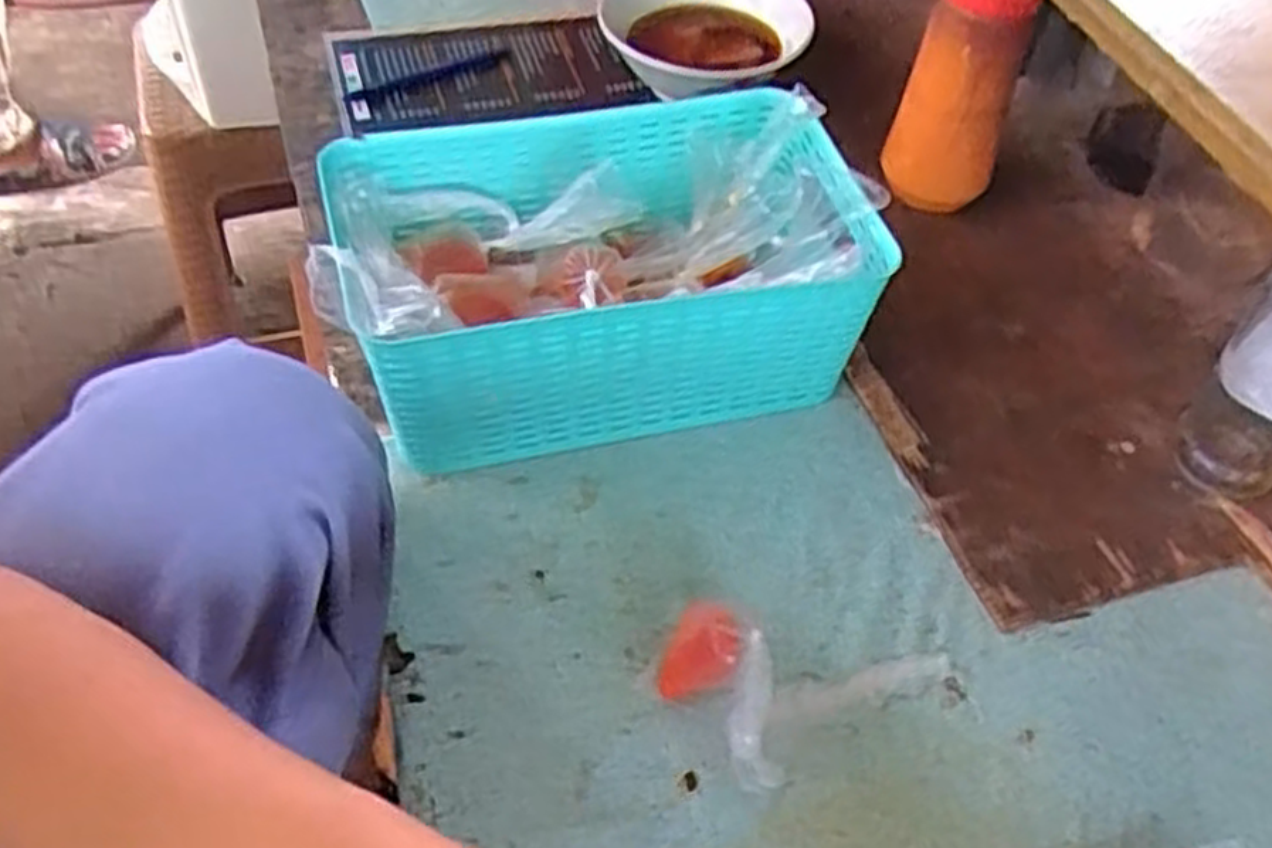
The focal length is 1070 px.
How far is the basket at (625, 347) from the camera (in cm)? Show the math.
Endpoints: (347, 315), (882, 216)
Actual size ≈ 31.1 cm
Size in the image = √((882 - 347)² + (315 - 216)²) = 544 px
Depth = focal length · actual size / size in the image = 1070 · 31.1 / 544 = 61.2 cm
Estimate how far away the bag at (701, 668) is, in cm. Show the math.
Endpoints: (662, 651), (783, 780)
Actual size ≈ 8.1 cm
Size in the image = √((783 - 662)² + (780 - 651)²) = 177 px
Depth = focal length · actual size / size in the image = 1070 · 8.1 / 177 = 49.0 cm
